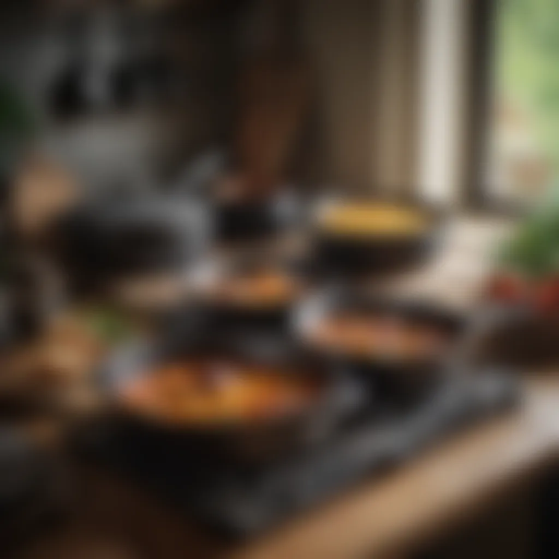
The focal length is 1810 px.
The range from the camera to the stovetop is 7 ft.
Seen from the camera, of the yellow food at pixel <373, 220> and the red tomato at pixel <507, 288> the further one is the yellow food.
